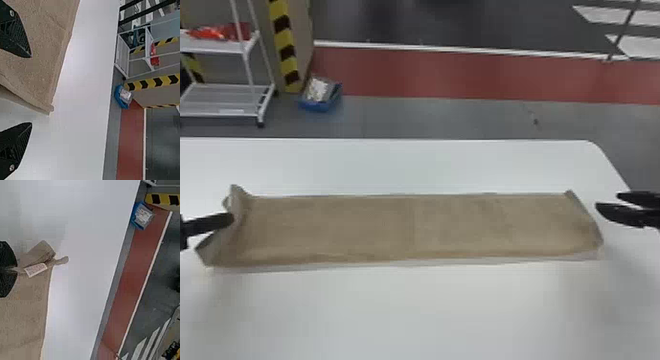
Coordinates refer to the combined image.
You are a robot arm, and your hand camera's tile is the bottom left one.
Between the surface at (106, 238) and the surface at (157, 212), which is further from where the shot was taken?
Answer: the surface at (157, 212)
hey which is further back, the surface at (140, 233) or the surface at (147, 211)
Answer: the surface at (140, 233)
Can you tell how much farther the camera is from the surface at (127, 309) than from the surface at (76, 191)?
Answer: 2.64 metres
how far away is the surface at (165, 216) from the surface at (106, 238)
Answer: 2.58 metres
